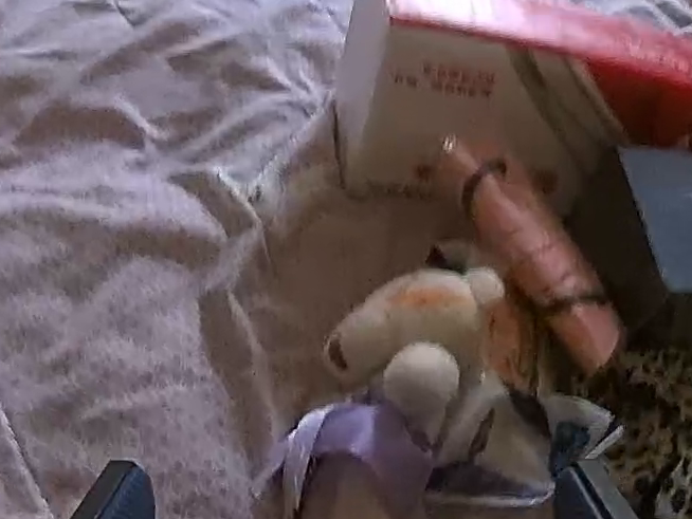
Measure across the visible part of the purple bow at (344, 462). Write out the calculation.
True size ≈ 3.9 cm
Edges: (282, 458), (433, 470)
Size in pixels = sqrt((433 - 282)^2 + (470 - 458)^2) = 151 px
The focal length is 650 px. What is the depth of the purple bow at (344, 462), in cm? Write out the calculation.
Depth = focal length * true size / size in pixels = 650 * 3.9 / 151 = 16.8 cm
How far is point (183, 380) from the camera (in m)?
0.198
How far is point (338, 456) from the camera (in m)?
0.152
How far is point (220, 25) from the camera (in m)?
0.314
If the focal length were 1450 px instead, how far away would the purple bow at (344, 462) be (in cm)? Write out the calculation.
Depth = focal length * true size / size in pixels = 1450 * 3.9 / 151 = 37.5 cm
